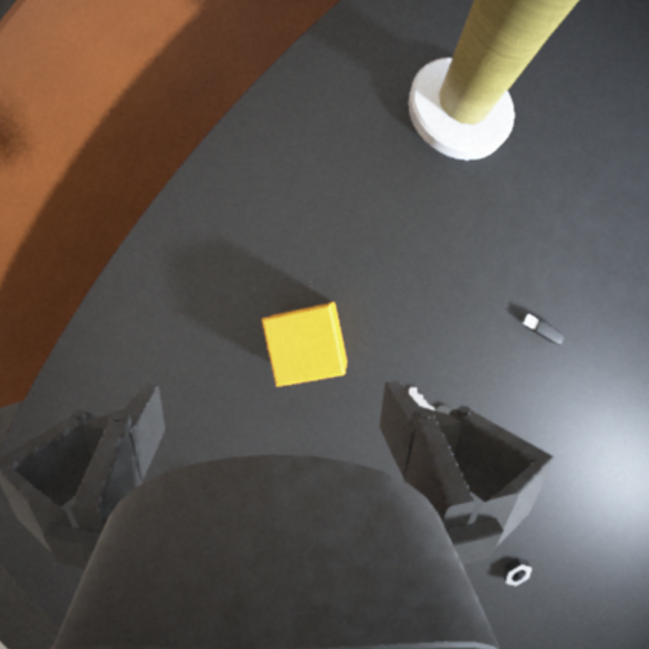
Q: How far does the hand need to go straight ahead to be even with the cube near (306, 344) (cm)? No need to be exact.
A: The cube near (306, 344) is 11 cm ahead.
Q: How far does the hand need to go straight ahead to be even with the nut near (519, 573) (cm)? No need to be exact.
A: The nut near (519, 573) is 4 cm ahead.
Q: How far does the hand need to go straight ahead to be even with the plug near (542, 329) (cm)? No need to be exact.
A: The plug near (542, 329) is 10 cm ahead.
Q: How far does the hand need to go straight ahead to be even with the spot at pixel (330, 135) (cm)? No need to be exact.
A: The spot at pixel (330, 135) is 19 cm ahead.
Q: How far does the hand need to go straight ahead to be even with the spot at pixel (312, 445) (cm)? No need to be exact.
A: The spot at pixel (312, 445) is 13 cm ahead.
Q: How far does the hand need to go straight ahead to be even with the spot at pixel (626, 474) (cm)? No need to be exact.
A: The spot at pixel (626, 474) is 5 cm ahead.
